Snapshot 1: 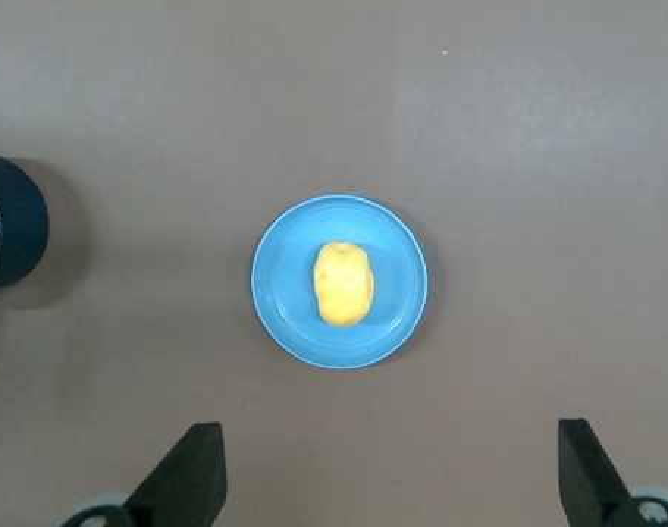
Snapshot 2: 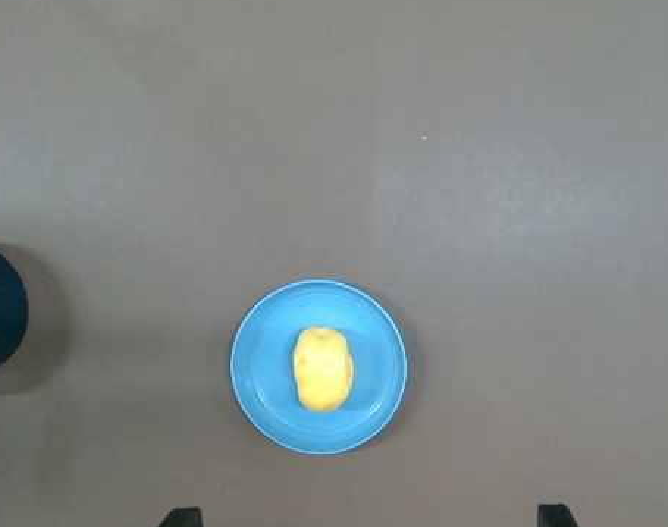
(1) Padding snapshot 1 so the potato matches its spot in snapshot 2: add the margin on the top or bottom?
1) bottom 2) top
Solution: 2) top
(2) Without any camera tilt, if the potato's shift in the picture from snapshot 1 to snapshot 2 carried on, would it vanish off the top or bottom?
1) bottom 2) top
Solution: 1) bottom
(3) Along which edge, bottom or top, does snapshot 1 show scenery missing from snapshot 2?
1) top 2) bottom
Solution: 2) bottom
